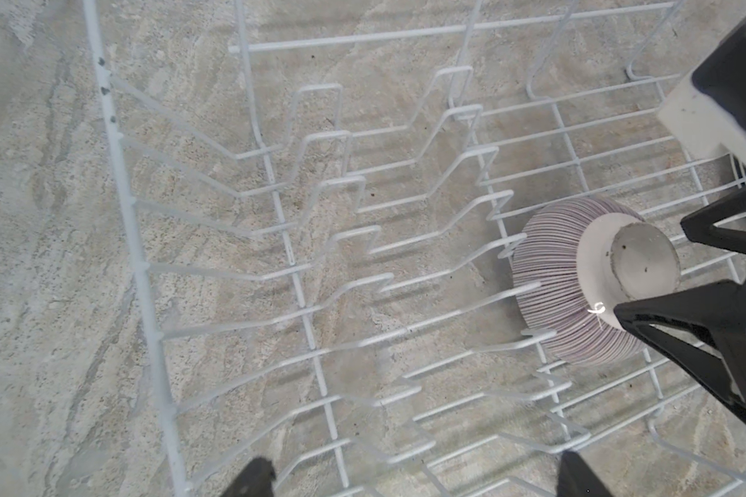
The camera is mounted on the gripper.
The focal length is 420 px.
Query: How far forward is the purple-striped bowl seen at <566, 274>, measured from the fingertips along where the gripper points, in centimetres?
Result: Roughly 16.2 centimetres.
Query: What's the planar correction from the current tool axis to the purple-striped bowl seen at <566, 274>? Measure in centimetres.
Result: 10.2 centimetres to the right / 5.0 centimetres down.
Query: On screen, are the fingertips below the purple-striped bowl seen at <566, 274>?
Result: Yes.
